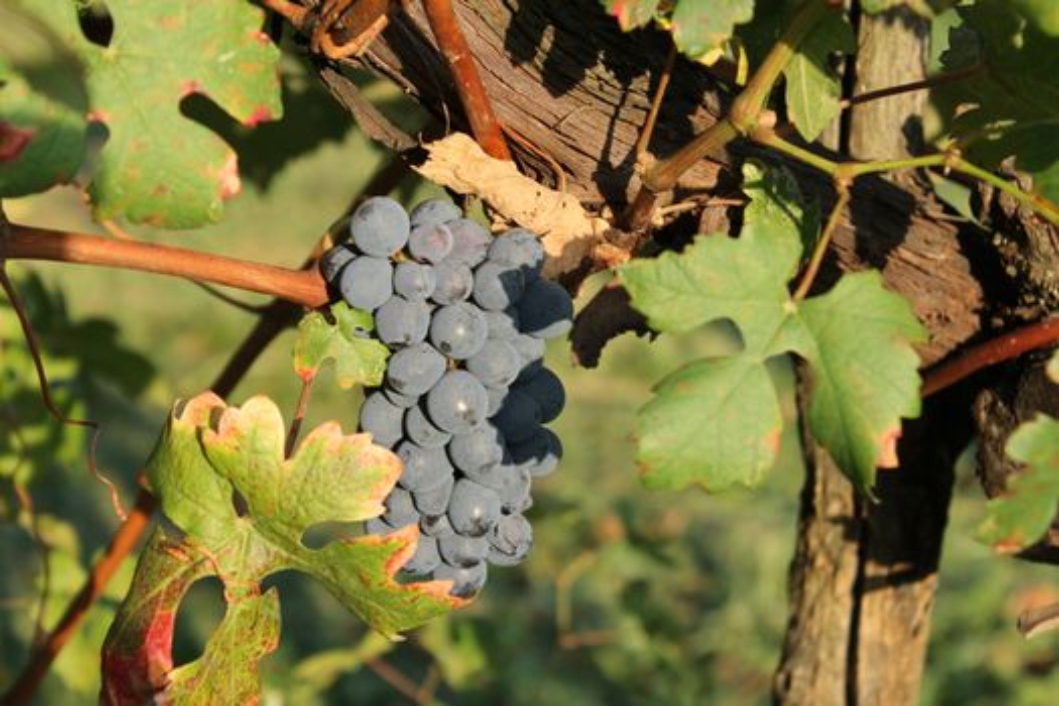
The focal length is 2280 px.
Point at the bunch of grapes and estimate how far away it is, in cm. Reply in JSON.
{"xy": [454, 376], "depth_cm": 71.6}
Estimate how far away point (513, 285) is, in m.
0.716
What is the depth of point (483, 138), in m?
0.751
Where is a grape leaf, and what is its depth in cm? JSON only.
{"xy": [769, 329], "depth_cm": 69.2}
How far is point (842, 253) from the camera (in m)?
0.783
